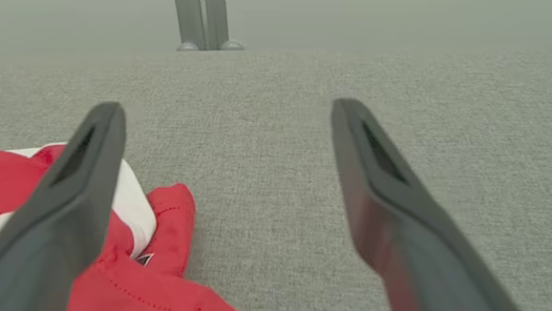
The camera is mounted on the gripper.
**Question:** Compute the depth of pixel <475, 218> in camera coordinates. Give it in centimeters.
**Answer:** 28.3 cm.

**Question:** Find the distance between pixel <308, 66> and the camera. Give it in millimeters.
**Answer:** 425 mm.

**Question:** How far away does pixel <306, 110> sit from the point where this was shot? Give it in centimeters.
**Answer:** 36.6 cm.

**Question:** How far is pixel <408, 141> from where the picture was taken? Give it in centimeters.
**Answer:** 33.4 cm.

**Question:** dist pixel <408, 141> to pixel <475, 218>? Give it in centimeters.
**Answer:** 6.7 cm.

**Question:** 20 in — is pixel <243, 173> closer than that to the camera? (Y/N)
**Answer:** Y.

